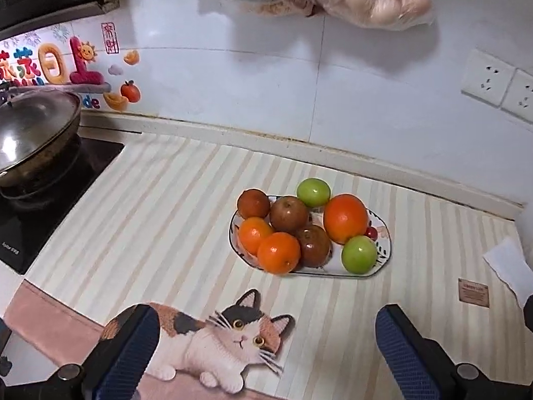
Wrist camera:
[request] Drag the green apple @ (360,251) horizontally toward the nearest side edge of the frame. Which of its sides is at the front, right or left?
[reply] right
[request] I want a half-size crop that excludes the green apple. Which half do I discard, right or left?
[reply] right
